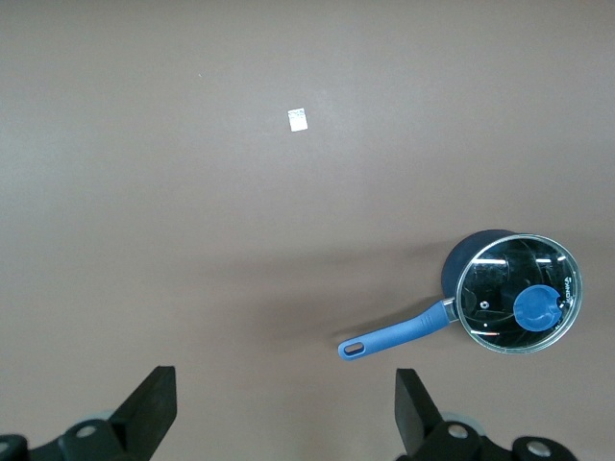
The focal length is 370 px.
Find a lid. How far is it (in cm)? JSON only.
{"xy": [520, 288], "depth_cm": 48.9}
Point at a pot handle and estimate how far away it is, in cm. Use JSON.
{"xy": [438, 316], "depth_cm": 51.5}
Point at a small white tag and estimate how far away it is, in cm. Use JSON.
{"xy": [298, 119], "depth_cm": 55.6}
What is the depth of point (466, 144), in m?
0.56
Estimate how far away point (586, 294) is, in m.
0.59
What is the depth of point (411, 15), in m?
0.53
